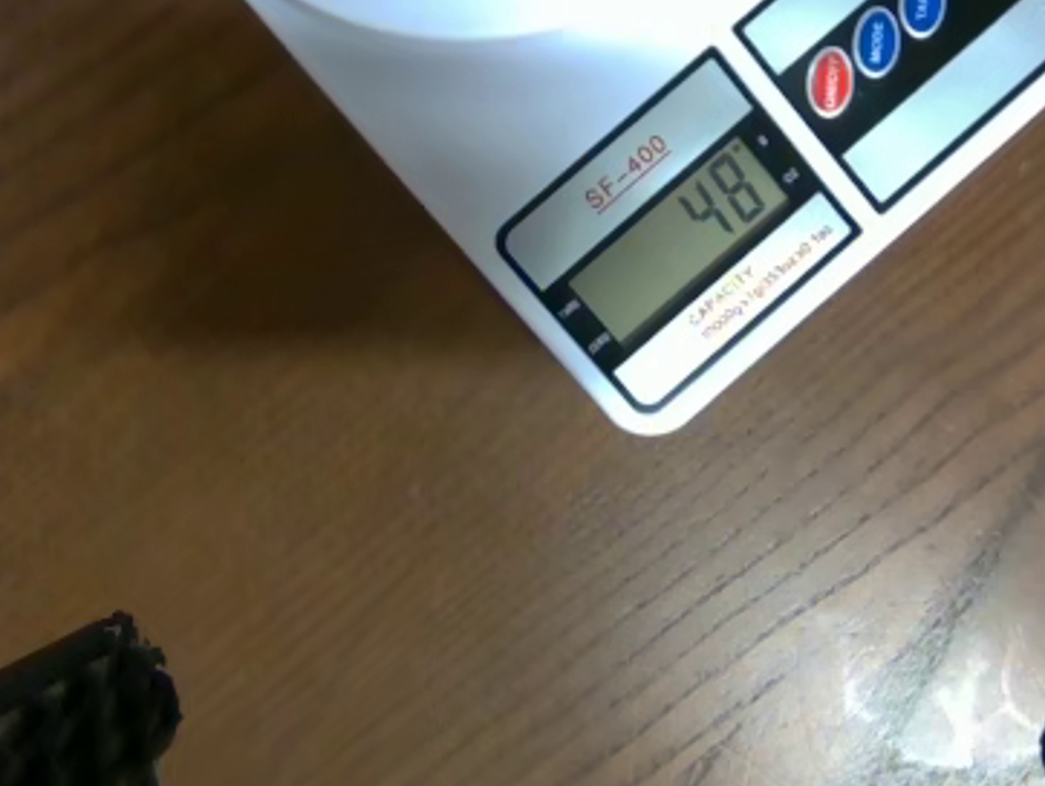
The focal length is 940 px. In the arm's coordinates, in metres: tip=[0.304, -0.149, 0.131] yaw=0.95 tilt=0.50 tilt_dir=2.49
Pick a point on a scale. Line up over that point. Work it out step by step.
Scale: at (682, 47)
Going straight down, the gripper lands at: (600, 514)
Offset right in the image ≈ 0.017 m
Offset up in the image ≈ 0.108 m
Image right, in the arm's axes = (cos(yaw), sin(yaw)) = (cos(0.95), sin(0.95)) = (0.582, 0.813)
Image up, in the arm's axes = (-sin(yaw), cos(yaw)) = (-0.813, 0.582)
Move = offset right × image right + offset up × image up = 0.017 × (0.582, 0.813) + 0.108 × (-0.813, 0.582) = (-0.078, 0.077) m
Goal = tip + move = (0.304, -0.149) + (-0.078, 0.077) = (0.226, -0.072) m
Distance to move = √((-0.078)² + 0.077²) = 0.110 m
Lined up before moving (within 0.02 m)? 0.110 ≥ 0.02, so no
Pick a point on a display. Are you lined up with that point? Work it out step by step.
Display: at (728, 197)
Going straight down, the gripper lands at: (600, 514)
Offset right in the image ≈ 0.028 m
Offset up in the image ≈ 0.076 m
Image right, in the arm's axes = (cos(yaw), sin(yaw)) = (cos(0.95), sin(0.95)) = (0.582, 0.813)
Image up, in the arm's axes = (-sin(yaw), cos(yaw)) = (-0.813, 0.582)
Move = offset right × image right + offset up × image up = 0.028 × (0.582, 0.813) + 0.076 × (-0.813, 0.582) = (-0.045, 0.067) m
Goal = tip + move = (0.304, -0.149) + (-0.045, 0.067) = (0.259, -0.082) m
Distance to move = √((-0.045)² + 0.067²) = 0.081 m
Lined up (within 0.02 m)? 0.081 ≥ 0.02, so no
